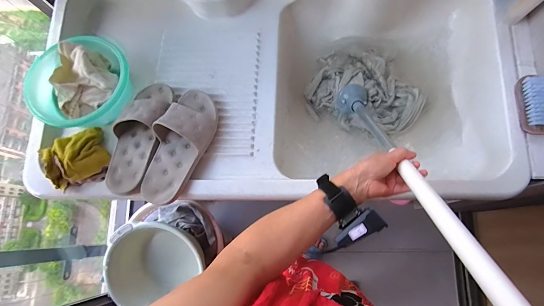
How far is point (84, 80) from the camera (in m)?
0.617
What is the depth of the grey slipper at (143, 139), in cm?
61.4
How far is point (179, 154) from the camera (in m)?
0.566
